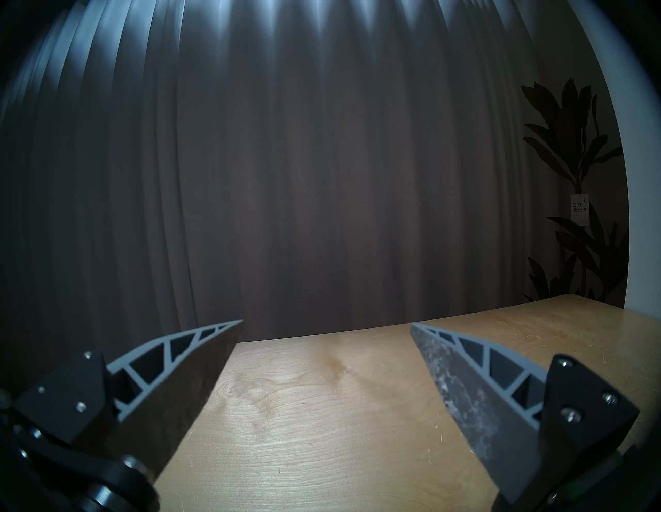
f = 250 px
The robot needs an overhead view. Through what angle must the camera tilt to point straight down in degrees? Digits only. 82
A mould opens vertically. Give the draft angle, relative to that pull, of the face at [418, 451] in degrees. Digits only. 90
